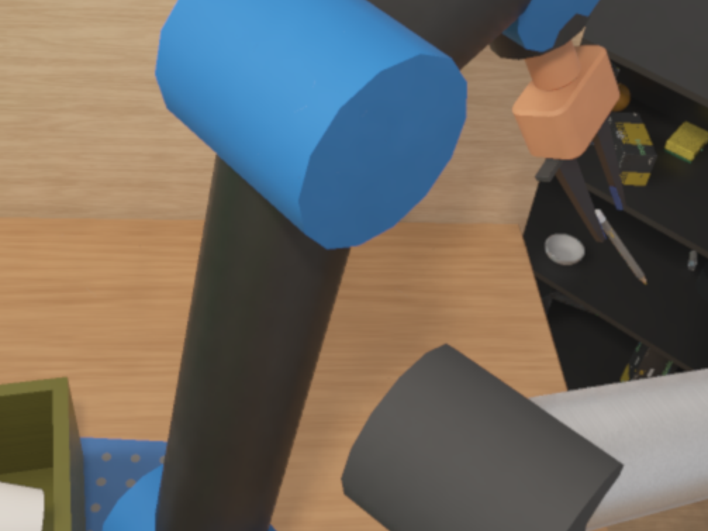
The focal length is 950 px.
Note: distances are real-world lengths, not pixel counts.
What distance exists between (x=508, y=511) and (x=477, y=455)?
21 mm

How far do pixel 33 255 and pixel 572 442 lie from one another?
874mm

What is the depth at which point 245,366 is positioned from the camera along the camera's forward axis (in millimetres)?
538

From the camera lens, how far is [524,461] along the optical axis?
1.051 feet

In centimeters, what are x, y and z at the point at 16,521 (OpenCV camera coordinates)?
(-25.1, 19.1, 70.7)

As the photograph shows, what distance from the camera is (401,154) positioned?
0.455 metres

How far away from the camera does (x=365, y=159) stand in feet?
1.435

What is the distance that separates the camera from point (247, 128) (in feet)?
1.426

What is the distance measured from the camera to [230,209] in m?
0.485

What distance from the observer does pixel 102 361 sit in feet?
3.236

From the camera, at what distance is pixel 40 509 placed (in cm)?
72.0

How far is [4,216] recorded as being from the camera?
3.691 ft

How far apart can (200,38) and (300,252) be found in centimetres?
11.7

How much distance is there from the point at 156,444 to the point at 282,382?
1.352ft

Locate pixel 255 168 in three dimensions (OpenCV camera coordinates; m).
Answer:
(-0.046, -0.045, 0.441)

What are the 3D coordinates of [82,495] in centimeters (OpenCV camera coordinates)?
(-24.3, 20.5, 85.0)
